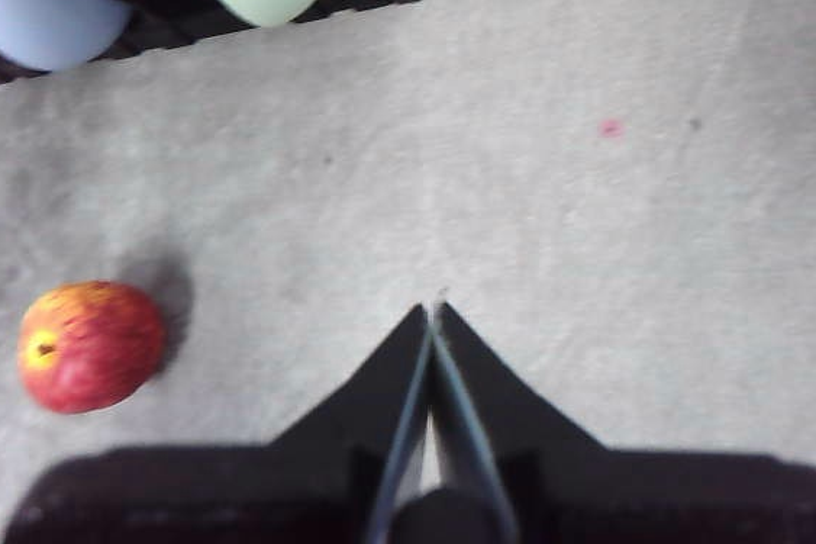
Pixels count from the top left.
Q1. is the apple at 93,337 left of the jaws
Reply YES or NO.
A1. YES.

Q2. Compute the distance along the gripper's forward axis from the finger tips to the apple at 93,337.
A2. 194 millimeters in the pointing direction.

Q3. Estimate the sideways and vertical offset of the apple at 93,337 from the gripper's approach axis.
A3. It's 187 millimeters to the left and 132 millimeters down in the gripper's frame.

